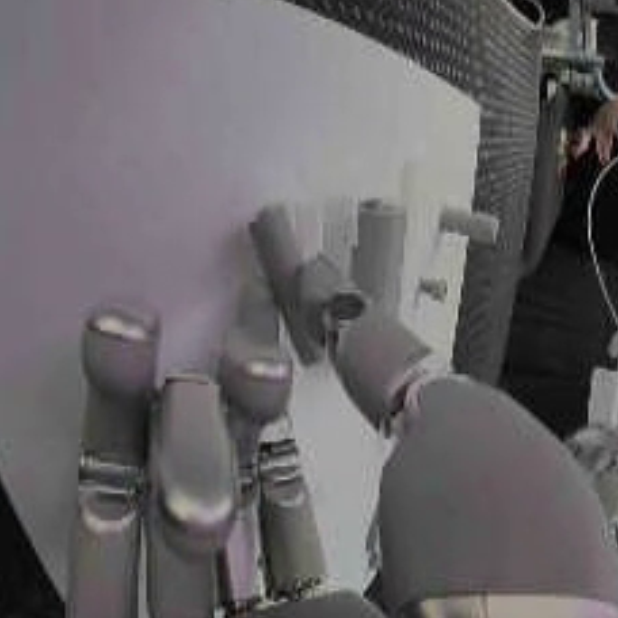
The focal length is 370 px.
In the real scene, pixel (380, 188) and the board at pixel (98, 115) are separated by 14.9 centimetres, point to point.
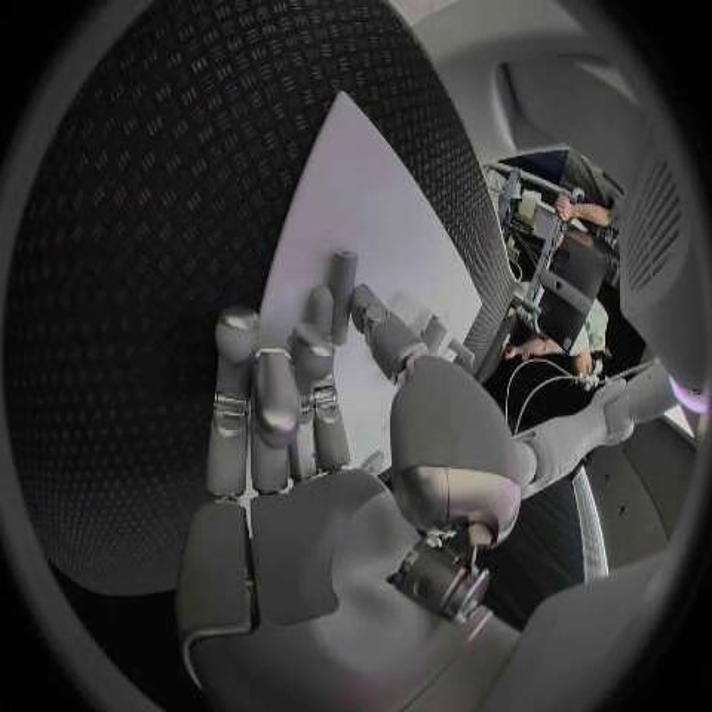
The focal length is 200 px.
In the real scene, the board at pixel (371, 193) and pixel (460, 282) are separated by 18.2 centimetres, point to point.
